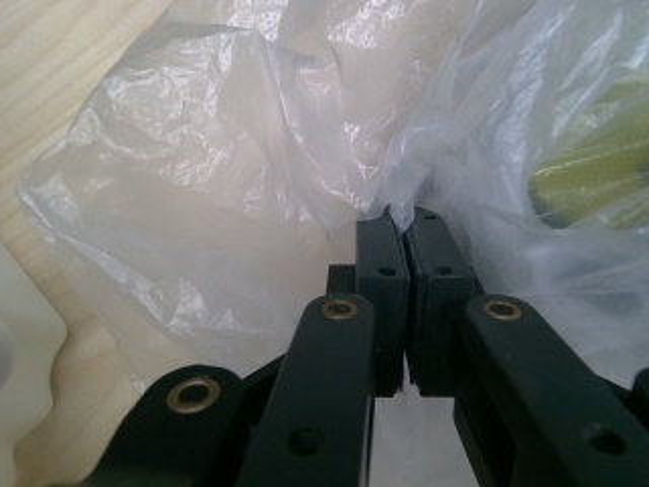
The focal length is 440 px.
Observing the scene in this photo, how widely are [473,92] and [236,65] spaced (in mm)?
76

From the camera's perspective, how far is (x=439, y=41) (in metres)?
0.14

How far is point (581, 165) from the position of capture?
12.4 centimetres

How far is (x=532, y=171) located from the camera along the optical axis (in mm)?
124

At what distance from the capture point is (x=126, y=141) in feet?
0.46

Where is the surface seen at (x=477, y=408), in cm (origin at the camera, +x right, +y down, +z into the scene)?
(2.5, 2.7, 7.0)

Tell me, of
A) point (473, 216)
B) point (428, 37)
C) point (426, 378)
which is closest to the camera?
point (426, 378)

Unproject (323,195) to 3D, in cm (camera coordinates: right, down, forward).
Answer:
(0.0, -1.4, 12.7)

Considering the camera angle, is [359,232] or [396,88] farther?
[396,88]

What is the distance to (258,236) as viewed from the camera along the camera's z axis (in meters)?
0.13

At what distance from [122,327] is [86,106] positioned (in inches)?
2.85

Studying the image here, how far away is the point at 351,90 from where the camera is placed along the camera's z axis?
0.14 m

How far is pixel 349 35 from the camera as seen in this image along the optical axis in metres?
0.14

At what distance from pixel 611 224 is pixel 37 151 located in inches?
7.44

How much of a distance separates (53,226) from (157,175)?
3.1 centimetres

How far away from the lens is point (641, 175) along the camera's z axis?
0.402ft

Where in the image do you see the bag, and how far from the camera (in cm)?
(240,153), 13.7 cm

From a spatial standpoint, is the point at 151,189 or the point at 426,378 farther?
the point at 151,189
